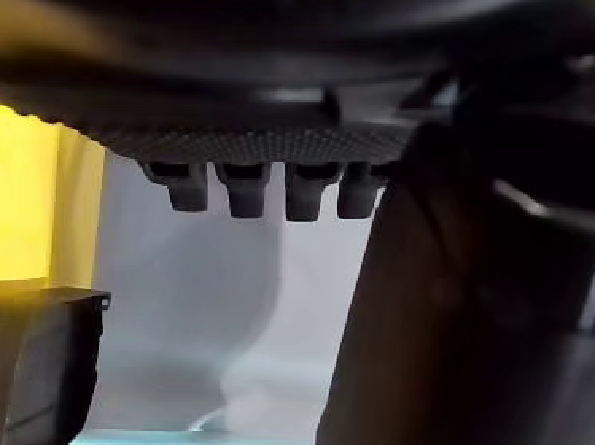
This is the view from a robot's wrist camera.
### Could you estimate how far the point at <43, 188> is from the camera in cm? Roughly is fine. Write numbers in words.
thirty-six centimetres

### Could you estimate how far the point at <43, 194> is from the camera in cm? Roughly is fine. Write numbers in words.
thirty-six centimetres

### Could you estimate how far the point at <509, 16> is from the camera in cm? Roughly is fine. Write numbers in words.
five centimetres

### Could you estimate how far the point at <167, 121> is from the camera in cm? Roughly is fine. Write numbers in words.
seven centimetres

